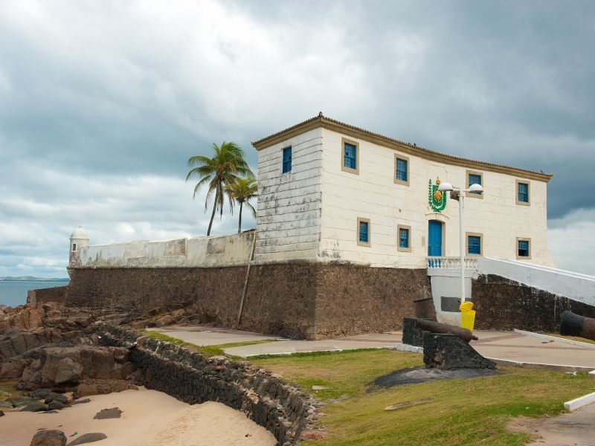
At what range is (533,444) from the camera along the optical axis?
5.17 meters

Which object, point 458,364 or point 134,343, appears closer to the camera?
point 458,364

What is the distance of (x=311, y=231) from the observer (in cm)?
1989

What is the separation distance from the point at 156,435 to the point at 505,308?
1456 cm

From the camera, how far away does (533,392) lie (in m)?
7.86

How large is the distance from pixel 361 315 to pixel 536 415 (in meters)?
14.3

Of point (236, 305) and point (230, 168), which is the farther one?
point (230, 168)

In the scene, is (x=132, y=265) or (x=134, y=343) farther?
(x=132, y=265)

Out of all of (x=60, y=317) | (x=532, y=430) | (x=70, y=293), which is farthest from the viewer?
(x=70, y=293)

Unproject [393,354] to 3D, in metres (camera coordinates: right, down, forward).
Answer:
(2.55, 3.48, 13.86)

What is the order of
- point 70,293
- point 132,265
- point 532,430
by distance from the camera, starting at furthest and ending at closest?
point 70,293 → point 132,265 → point 532,430

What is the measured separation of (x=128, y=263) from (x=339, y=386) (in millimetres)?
25785

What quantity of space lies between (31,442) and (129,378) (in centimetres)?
680

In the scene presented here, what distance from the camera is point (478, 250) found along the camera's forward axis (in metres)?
25.3

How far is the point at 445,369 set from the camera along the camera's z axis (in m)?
10.5

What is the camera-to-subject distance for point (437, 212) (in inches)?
952

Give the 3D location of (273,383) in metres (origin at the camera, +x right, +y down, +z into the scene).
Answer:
(-0.54, 3.60, 11.70)

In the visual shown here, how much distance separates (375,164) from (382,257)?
154 inches

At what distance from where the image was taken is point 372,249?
21.5 m

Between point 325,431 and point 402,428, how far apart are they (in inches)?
56.8

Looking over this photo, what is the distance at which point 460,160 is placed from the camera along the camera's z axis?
25.0m

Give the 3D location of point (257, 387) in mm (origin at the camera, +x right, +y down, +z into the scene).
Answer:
(-942, 3900, 12375)

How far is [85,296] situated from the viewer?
37.4 metres
